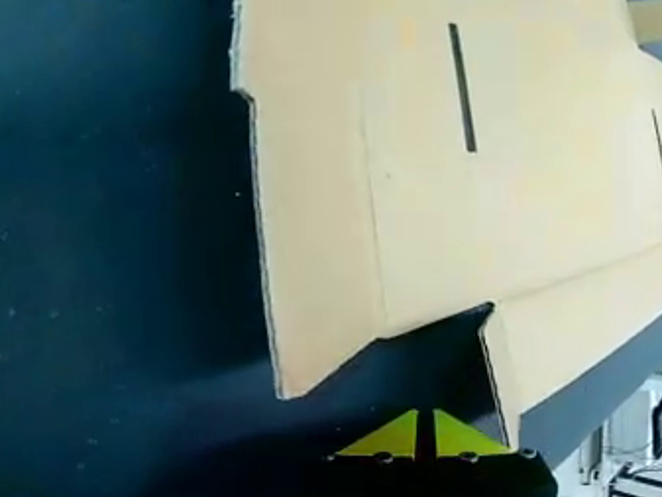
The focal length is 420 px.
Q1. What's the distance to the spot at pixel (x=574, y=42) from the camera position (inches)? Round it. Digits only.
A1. 6

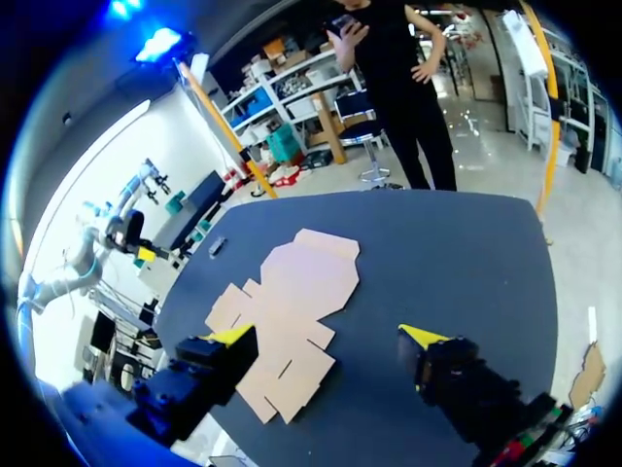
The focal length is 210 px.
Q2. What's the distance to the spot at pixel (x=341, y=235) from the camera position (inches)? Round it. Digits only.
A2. 19

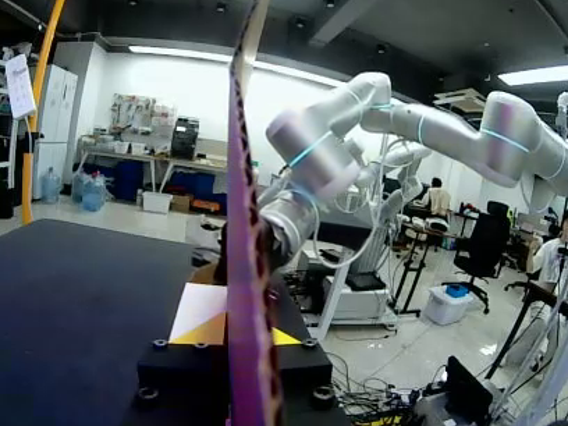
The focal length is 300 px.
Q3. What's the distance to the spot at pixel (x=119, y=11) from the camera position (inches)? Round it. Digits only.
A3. 138

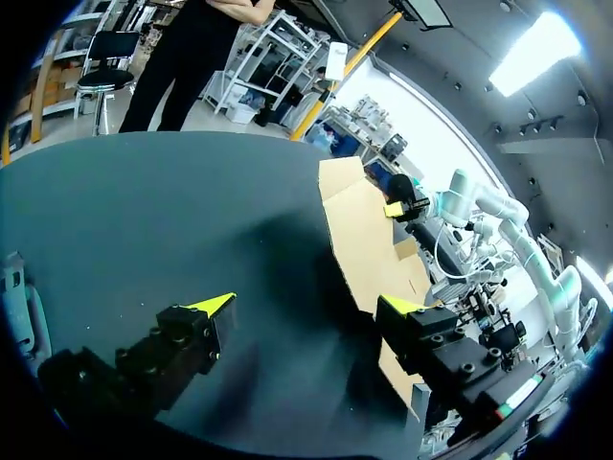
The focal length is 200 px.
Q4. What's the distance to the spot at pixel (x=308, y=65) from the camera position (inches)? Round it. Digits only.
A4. 118

